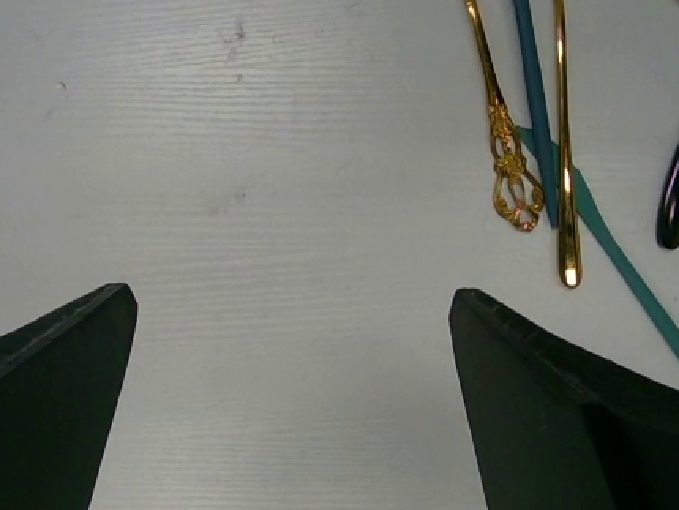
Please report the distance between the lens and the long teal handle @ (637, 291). Around 32.1 centimetres.
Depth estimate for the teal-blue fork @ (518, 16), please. Around 30.8 centimetres.
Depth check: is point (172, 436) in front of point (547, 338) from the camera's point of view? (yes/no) No.
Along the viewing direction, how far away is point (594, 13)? Around 31.1 centimetres.
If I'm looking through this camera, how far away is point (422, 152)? Around 31.5 centimetres.
